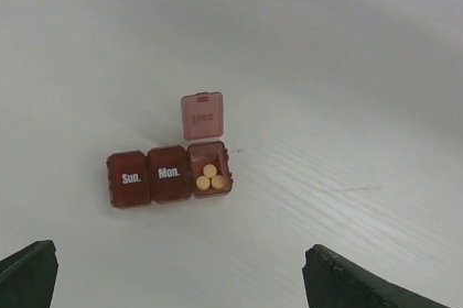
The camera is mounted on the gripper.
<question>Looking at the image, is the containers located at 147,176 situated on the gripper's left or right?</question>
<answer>I'd say left.</answer>
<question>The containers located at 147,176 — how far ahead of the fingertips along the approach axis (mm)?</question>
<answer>Approximately 128 mm.</answer>
